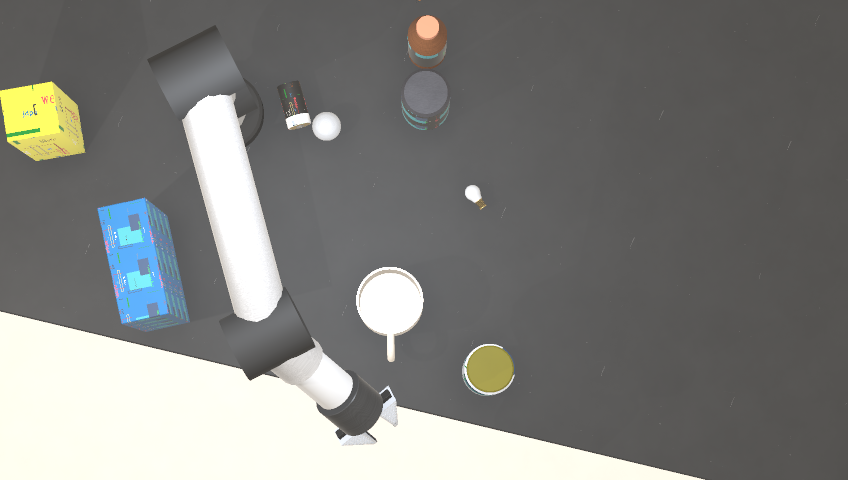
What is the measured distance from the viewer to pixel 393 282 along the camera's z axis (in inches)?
103.73

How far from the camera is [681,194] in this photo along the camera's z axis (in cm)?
265.2

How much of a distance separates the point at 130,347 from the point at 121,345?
16 mm

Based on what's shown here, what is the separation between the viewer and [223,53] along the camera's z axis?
2.21m

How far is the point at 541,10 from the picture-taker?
2.67m

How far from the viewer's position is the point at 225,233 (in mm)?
2259

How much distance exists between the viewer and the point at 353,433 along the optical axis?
7.931 ft

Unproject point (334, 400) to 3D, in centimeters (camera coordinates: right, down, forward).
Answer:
(-11.1, 20.0, 237.7)

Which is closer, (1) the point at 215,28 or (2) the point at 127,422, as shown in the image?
(1) the point at 215,28

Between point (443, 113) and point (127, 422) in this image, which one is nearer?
point (443, 113)

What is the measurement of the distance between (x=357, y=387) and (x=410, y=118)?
16.22 inches

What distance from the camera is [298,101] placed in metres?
2.63

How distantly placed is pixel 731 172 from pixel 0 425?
4.616 feet

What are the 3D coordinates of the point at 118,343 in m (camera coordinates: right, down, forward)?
(-0.534, 0.181, 3.340)

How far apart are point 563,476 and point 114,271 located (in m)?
1.17

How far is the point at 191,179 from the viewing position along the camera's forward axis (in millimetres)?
2651

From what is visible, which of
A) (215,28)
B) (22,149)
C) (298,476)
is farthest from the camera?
(298,476)
